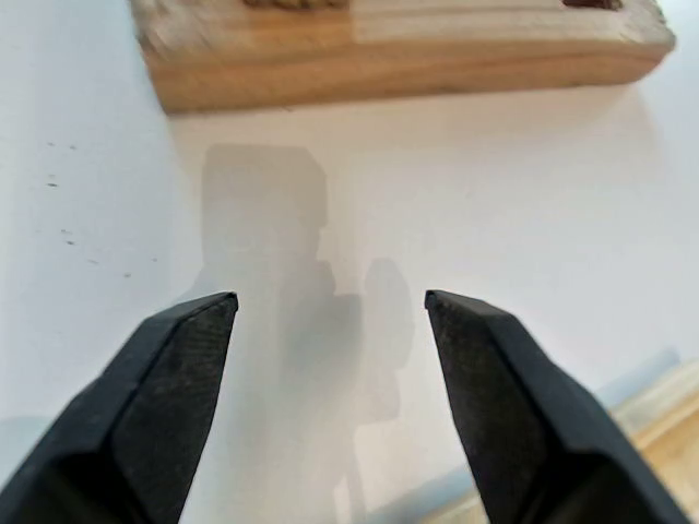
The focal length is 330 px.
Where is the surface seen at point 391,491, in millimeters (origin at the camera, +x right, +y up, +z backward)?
(16, -73, -114)

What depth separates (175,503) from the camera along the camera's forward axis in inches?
2.70

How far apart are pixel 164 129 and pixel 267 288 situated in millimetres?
70

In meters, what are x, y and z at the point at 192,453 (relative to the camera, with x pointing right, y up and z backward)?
(-0.034, -0.039, -0.075)

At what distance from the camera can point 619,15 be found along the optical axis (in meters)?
0.148

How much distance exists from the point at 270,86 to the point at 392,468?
0.145 meters

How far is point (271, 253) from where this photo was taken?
12.3 centimetres

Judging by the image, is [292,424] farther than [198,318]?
Yes

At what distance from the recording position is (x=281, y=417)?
4.37 inches

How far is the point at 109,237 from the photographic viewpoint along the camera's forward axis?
0.111m

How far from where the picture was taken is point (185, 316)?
2.89 inches

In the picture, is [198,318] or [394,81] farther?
[394,81]

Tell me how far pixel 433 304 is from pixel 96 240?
111 mm

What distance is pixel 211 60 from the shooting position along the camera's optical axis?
10.8 cm

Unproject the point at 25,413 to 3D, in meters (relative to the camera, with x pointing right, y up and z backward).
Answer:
(-0.093, -0.039, -0.096)

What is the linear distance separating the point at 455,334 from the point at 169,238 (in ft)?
0.325

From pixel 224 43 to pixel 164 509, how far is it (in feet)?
0.419

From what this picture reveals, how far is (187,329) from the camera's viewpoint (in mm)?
72

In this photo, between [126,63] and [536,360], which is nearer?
[536,360]

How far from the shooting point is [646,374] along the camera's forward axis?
0.466ft

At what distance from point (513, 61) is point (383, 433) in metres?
0.161
